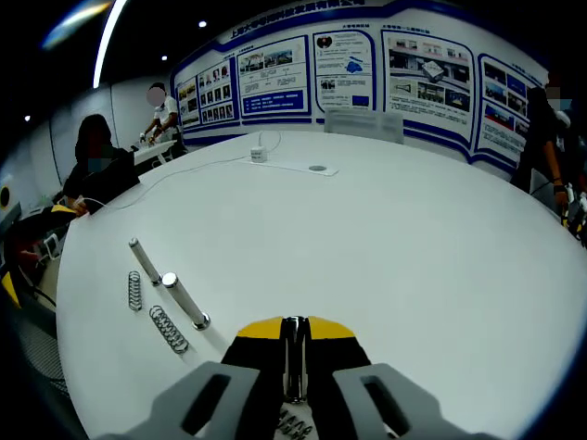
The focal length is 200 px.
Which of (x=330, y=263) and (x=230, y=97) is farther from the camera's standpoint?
(x=230, y=97)

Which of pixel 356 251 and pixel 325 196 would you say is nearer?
pixel 356 251

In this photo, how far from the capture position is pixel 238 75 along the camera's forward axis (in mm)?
2226

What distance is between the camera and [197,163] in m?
0.588

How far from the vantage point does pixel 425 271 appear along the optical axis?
0.165 meters

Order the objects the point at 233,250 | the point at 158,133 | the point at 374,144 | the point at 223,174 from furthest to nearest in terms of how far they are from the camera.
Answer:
1. the point at 158,133
2. the point at 374,144
3. the point at 223,174
4. the point at 233,250

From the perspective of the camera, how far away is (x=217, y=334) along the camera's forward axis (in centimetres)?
12.7

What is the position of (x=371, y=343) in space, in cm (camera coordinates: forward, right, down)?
(11.5, 5.7, 9.1)

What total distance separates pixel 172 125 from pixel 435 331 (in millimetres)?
2780

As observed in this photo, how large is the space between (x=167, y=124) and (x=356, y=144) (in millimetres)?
2332

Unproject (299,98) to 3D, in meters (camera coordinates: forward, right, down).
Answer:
(2.015, 0.059, -1.454)

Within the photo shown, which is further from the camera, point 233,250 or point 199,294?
point 233,250

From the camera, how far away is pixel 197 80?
105.37 inches

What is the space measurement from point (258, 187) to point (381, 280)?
272 mm

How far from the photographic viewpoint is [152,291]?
16.0cm

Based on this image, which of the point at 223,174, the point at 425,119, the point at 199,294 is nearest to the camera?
the point at 199,294

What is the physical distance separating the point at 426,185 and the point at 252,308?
411 millimetres

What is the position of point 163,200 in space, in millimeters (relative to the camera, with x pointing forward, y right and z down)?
(357, -282, -45)

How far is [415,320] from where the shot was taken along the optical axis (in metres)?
0.123

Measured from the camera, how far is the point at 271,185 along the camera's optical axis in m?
0.364

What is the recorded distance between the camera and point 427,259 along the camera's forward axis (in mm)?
179

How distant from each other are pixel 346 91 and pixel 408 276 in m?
2.124

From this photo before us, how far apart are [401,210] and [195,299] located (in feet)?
0.967
